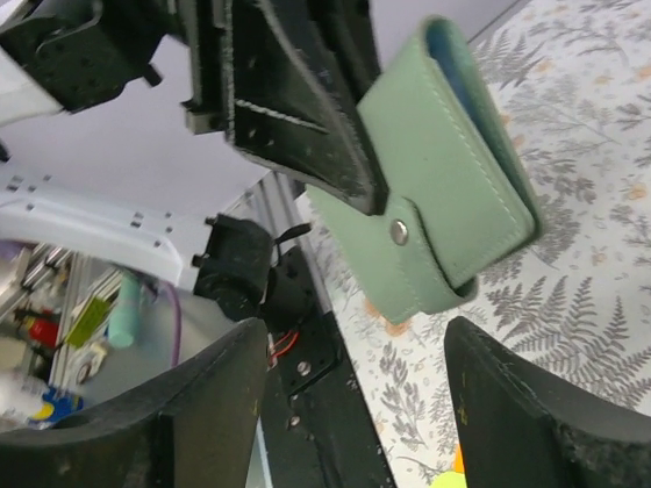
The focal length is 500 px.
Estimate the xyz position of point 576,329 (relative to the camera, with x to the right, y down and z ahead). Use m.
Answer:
(0.195, 0.067, 0.376)

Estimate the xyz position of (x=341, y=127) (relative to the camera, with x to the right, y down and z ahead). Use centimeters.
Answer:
(0.6, -4.3, 18.7)

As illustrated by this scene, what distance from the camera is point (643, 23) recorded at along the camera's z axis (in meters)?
0.498

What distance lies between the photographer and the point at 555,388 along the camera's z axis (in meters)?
0.086

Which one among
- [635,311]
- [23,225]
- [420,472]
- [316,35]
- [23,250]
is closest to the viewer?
[316,35]

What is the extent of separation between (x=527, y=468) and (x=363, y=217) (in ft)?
0.451

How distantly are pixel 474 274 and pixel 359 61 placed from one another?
9.7cm

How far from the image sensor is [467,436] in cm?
11.4

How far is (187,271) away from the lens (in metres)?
0.484

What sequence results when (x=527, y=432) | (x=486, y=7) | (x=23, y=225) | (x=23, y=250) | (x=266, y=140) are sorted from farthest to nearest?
1. (x=23, y=250)
2. (x=486, y=7)
3. (x=23, y=225)
4. (x=266, y=140)
5. (x=527, y=432)

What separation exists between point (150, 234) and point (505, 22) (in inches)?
20.17

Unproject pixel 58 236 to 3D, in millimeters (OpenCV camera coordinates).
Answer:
(-242, -6, 472)

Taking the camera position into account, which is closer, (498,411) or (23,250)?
(498,411)

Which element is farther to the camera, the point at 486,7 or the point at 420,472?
the point at 486,7

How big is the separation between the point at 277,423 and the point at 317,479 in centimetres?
8.6

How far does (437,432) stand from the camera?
15.87 inches

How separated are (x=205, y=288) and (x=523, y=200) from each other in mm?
395

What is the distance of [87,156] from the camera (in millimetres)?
746

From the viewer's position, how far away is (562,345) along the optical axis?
37.7 cm

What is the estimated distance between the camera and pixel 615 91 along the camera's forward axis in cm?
47.4

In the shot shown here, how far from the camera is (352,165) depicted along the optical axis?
188 mm

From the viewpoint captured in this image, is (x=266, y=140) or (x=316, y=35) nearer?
(x=316, y=35)

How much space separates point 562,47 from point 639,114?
0.154 m
